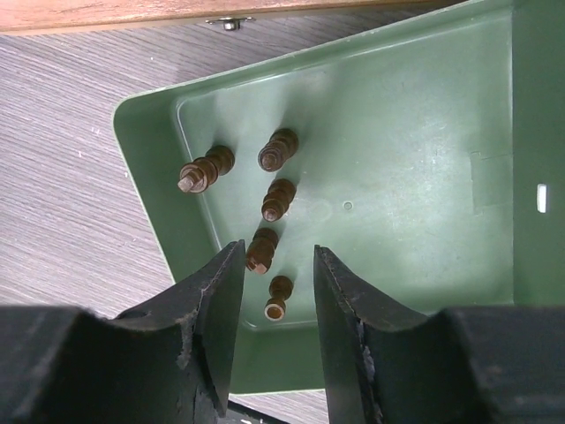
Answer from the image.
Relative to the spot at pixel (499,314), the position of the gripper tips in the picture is higher.
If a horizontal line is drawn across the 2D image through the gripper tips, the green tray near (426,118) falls above it.
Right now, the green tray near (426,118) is 12 cm from the gripper tips.
